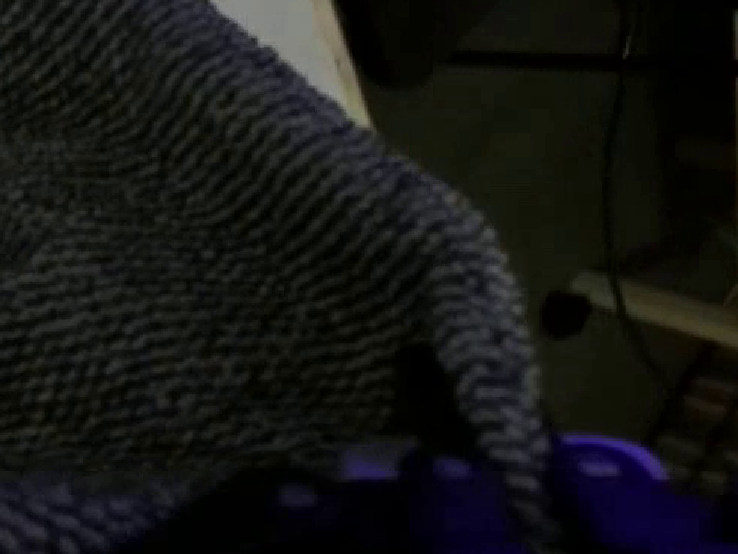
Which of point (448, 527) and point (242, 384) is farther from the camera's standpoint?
point (242, 384)

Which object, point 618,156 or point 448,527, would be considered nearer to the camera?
point 448,527

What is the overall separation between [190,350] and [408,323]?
35 mm

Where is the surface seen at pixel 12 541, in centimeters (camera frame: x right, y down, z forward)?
(-4.3, 3.2, 13.0)

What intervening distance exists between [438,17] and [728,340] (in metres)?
2.306

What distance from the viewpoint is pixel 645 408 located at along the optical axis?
3.350m

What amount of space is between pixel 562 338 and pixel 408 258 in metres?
2.551

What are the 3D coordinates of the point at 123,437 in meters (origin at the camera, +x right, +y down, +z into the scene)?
(-0.038, 0.025, 0.168)

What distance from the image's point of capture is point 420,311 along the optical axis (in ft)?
0.540

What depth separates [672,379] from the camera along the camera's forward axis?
11.430ft

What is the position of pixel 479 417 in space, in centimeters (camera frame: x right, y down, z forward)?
(1.4, 1.8, 14.3)

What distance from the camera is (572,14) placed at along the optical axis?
2.116 metres

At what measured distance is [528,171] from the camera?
2284mm

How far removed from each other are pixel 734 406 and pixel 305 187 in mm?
3508

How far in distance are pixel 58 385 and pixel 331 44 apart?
234 mm

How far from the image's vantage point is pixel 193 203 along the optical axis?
0.179 m

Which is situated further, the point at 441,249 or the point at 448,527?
the point at 441,249

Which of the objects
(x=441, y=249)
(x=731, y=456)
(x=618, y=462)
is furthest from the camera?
(x=731, y=456)

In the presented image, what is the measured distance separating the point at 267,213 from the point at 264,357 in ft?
0.074

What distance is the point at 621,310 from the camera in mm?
2582

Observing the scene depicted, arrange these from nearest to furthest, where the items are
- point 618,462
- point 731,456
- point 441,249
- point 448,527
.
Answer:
point 448,527 → point 618,462 → point 441,249 → point 731,456

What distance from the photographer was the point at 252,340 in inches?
6.80

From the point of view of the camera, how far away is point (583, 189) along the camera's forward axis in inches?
98.63
